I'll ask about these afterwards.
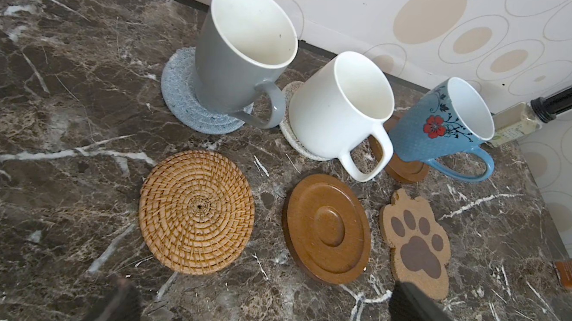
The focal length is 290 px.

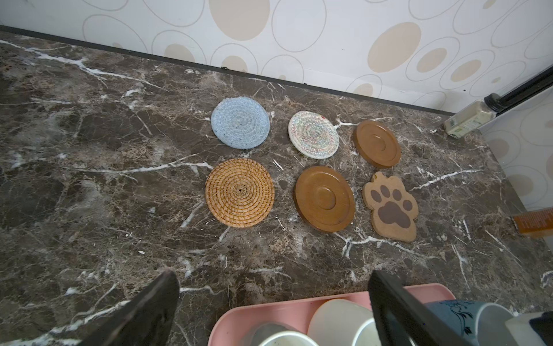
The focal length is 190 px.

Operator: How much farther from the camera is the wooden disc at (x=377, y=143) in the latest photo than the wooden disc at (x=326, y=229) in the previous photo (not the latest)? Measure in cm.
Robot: 10.2
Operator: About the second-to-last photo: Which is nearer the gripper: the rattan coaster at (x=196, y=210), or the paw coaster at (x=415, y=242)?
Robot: rattan coaster
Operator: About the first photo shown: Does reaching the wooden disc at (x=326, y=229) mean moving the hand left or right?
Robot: right
